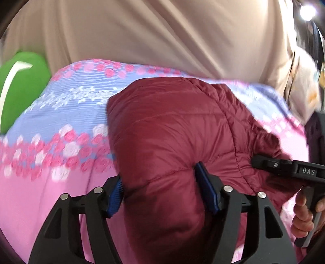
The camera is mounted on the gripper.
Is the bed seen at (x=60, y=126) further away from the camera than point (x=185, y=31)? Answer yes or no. no
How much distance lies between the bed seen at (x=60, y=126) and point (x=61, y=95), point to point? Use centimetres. 13.2 centimetres
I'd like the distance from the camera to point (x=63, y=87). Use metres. 0.301 metres
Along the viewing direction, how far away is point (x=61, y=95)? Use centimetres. 29.3 centimetres
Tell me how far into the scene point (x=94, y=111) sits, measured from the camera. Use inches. 12.1 inches
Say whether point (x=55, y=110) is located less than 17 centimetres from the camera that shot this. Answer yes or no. no
